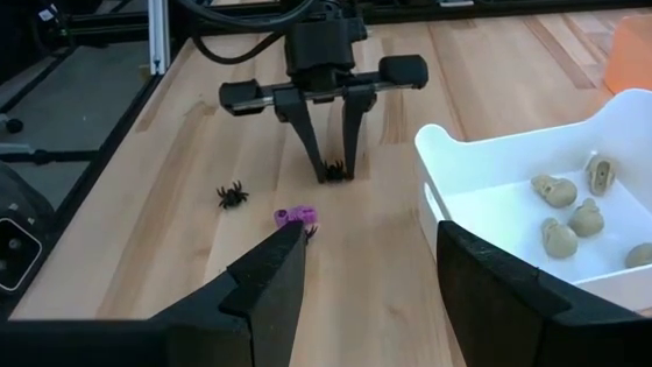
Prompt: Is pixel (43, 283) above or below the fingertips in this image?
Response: below

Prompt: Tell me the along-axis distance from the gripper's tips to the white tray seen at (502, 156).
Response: approx. 197 mm

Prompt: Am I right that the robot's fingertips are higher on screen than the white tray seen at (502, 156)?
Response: no

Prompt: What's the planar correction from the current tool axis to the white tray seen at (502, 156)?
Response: 118 mm right, 35 mm down

